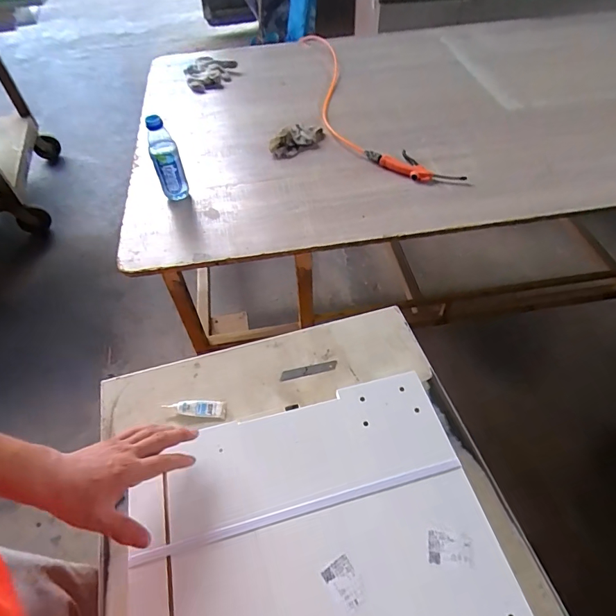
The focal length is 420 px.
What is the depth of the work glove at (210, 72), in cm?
151.3
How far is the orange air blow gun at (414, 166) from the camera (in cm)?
112.6
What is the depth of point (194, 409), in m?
0.692
